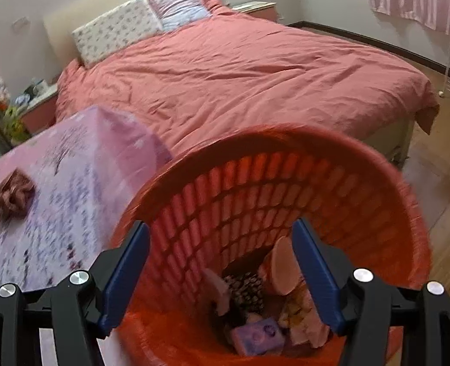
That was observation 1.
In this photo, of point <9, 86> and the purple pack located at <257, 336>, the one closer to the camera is the purple pack located at <257, 336>.
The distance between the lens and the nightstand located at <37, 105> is 1564mm.
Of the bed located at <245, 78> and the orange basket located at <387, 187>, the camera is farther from the bed.
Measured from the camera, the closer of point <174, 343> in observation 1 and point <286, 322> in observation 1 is point <174, 343> in observation 1.
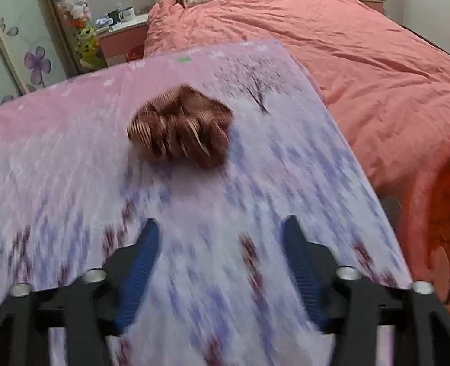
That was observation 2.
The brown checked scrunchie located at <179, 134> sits 189mm from the camera.
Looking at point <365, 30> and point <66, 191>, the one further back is point <365, 30>.
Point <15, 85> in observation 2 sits 1165mm from the camera.
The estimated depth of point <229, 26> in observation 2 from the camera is 1138mm.
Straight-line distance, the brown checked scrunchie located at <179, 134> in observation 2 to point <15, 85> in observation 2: 1663mm.
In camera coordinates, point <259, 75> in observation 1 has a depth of 923mm.
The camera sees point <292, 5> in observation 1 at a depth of 2367mm.
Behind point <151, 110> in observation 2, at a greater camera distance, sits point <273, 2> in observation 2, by 1177mm.
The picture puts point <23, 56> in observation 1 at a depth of 1531mm.
